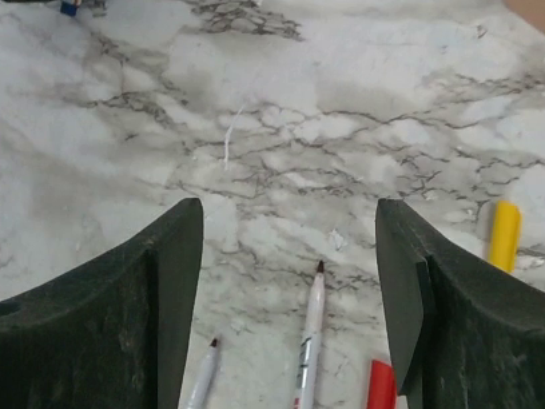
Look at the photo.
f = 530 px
### Suppose the photo fades out column by column, beginning on the right. Is the yellow cap located at (501, 234) gone before the middle of the picture?
yes

### Scanning this image right to left, as in Arabic, would you reach the red cap located at (378, 405) before or after the centre?
before

### If you cut the photo vertically between the yellow cap located at (501, 234) and the red cap located at (378, 405), would the red cap located at (378, 405) be on the left-hand piece?
yes

